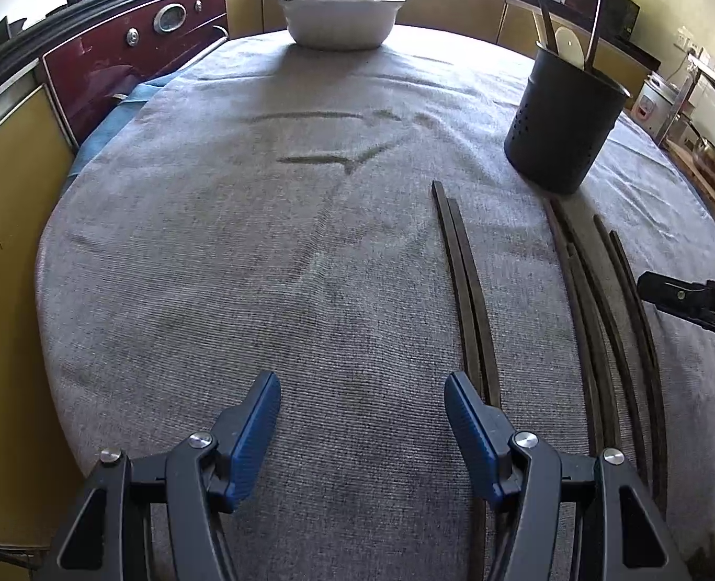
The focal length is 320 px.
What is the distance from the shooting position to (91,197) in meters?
0.184

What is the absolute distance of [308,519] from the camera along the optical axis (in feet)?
0.325

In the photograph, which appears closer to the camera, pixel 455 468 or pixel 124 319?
pixel 455 468

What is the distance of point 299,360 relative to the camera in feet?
0.439

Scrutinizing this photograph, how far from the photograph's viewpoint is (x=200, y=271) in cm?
15.4

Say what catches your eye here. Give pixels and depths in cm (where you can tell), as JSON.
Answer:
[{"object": "holder", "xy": [565, 130], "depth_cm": 16.9}, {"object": "white bowl", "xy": [340, 23], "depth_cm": 31.0}, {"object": "dark red oven", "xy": [136, 52]}]

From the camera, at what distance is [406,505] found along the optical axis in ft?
0.341

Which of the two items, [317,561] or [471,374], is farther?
[471,374]

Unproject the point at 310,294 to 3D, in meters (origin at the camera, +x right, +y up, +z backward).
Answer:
(-0.022, -0.002, -0.150)

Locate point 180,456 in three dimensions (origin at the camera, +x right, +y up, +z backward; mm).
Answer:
(-47, -44, -67)

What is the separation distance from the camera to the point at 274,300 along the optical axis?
14.7 centimetres

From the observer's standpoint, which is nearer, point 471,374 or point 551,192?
point 471,374

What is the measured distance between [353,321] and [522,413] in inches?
3.52

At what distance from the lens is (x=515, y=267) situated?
0.548 ft

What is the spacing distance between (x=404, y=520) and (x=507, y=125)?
0.329 metres

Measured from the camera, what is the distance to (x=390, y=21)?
0.339 meters

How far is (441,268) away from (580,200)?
0.161 meters

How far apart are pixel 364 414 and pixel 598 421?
121 mm
